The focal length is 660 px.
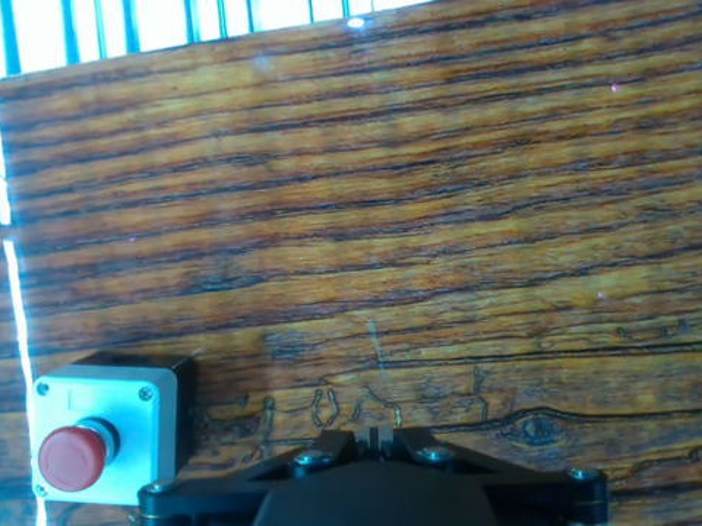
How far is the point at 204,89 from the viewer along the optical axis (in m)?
0.43

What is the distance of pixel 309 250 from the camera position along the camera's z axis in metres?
0.43

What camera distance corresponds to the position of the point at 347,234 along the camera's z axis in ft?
1.40

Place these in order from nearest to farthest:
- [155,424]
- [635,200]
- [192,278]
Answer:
[155,424] → [635,200] → [192,278]

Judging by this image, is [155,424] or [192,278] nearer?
[155,424]

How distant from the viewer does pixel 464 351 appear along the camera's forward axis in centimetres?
42.4

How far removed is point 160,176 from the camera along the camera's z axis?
0.43 meters

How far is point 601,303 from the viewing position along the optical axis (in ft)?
1.36

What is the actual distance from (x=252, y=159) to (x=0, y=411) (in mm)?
236

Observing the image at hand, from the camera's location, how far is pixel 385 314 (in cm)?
42.7

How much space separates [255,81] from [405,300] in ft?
0.56

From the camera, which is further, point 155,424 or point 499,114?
point 499,114

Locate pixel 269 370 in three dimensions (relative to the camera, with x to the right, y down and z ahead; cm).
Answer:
(-5.3, 7.0, 43.6)

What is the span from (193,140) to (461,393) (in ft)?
0.78

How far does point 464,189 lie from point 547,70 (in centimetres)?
9.0

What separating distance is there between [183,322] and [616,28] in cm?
33.2

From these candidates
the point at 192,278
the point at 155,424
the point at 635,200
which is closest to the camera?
the point at 155,424

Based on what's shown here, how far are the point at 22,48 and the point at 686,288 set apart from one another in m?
0.45

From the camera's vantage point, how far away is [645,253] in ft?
1.34

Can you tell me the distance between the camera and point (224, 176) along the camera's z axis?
0.43m

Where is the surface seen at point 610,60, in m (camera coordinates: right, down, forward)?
(0.161, -0.126, 0.403)

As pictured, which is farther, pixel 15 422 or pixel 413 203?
pixel 15 422

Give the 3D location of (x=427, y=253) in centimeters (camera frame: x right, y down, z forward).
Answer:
(4.9, -0.6, 42.2)
